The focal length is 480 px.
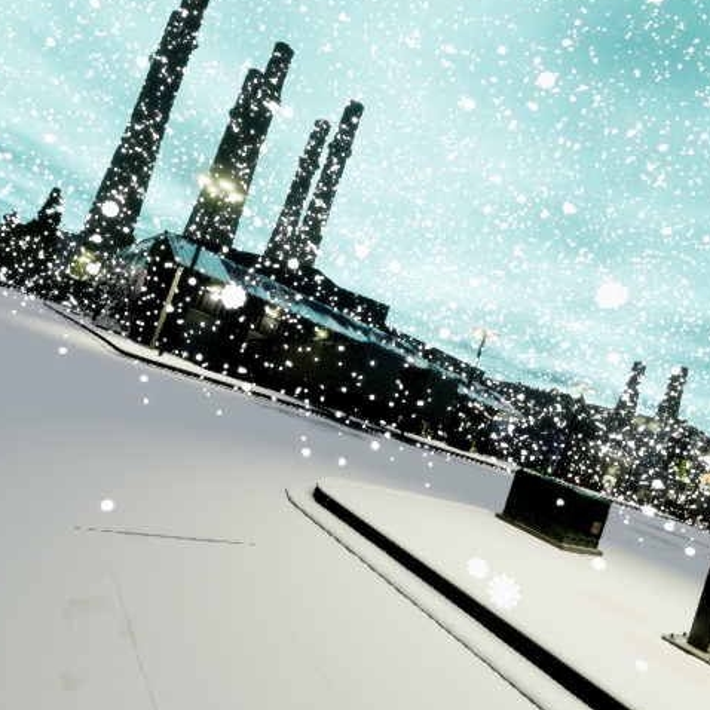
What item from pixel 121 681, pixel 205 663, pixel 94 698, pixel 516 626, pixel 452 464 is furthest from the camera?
pixel 452 464

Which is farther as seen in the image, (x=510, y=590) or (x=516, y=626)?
(x=516, y=626)

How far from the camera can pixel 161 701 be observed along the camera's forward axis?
214cm

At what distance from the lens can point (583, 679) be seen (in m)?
3.52

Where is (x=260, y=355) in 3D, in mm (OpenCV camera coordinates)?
(-6993, 176, 34690)

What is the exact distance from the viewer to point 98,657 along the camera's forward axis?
229cm

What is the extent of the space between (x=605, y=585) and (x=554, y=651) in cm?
381

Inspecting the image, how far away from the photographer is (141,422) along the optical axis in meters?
8.20

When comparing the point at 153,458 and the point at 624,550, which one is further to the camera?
the point at 624,550

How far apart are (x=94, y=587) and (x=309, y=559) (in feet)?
7.08

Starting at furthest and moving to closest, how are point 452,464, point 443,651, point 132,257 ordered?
1. point 132,257
2. point 452,464
3. point 443,651

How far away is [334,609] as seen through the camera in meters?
3.71

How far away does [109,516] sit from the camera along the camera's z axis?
395 cm

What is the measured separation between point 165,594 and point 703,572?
48.6ft

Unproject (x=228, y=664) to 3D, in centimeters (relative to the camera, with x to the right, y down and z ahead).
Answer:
(-71, 174, 257)

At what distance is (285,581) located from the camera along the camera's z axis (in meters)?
3.91

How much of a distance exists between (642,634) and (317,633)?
3885 millimetres

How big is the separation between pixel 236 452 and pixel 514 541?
498cm

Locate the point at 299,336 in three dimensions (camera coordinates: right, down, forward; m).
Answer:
(-4.79, -1.43, 40.15)

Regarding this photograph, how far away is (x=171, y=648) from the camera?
2552 mm

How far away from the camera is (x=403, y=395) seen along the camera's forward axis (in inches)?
1149

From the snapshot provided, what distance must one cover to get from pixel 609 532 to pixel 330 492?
1526cm

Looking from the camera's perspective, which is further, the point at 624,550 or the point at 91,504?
the point at 624,550
